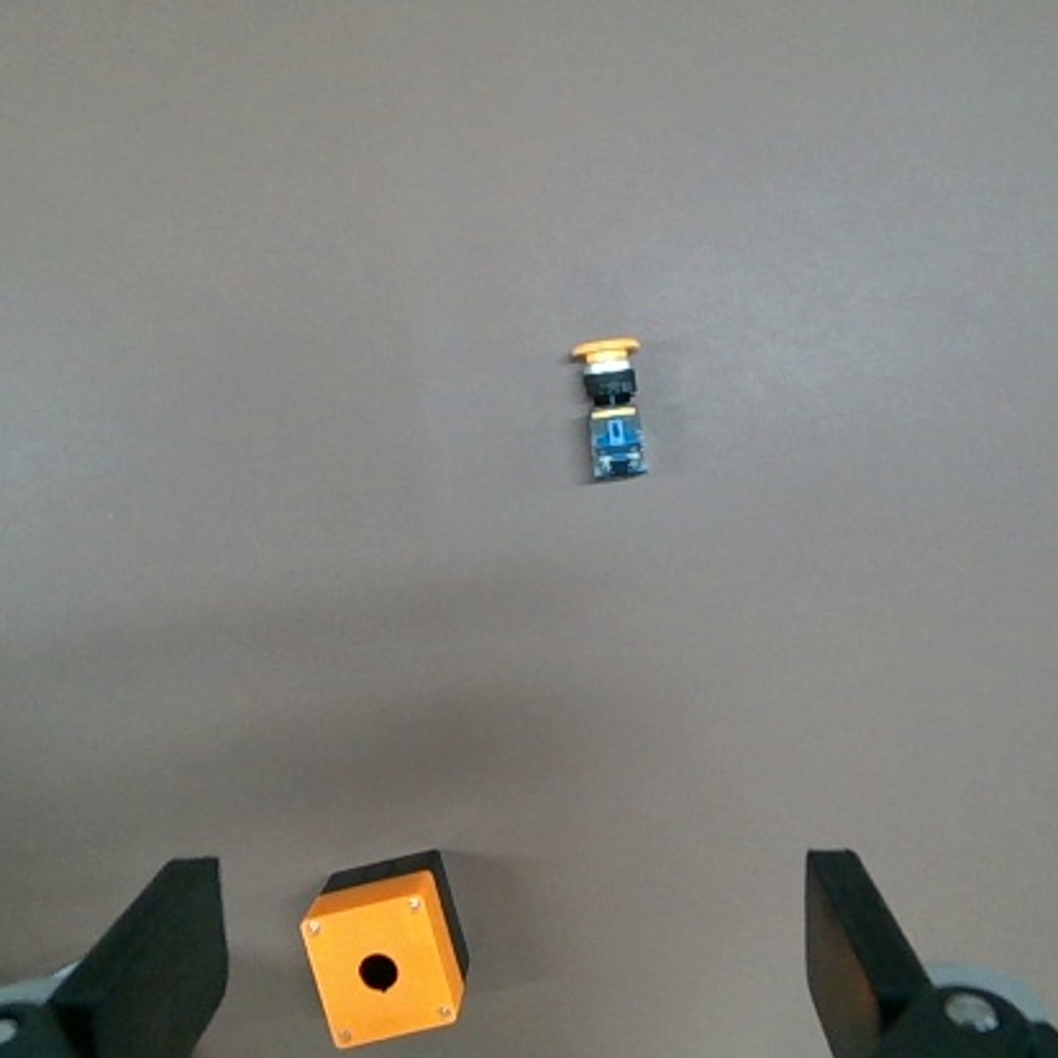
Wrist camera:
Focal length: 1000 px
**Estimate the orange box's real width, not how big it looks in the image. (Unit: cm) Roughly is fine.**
about 8 cm

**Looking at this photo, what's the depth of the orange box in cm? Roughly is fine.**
about 55 cm

